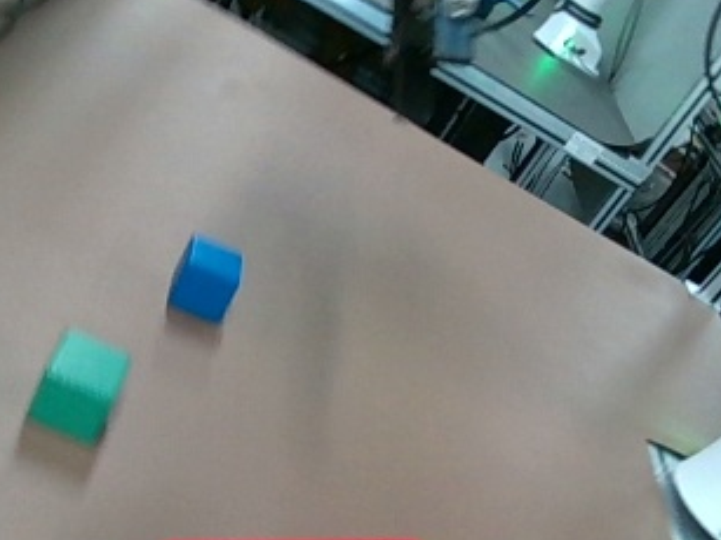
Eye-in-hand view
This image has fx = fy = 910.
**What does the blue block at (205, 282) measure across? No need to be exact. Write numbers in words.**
Six centimetres.

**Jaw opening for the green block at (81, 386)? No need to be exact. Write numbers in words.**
Five centimetres.

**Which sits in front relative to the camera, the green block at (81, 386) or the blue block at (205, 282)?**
The green block.

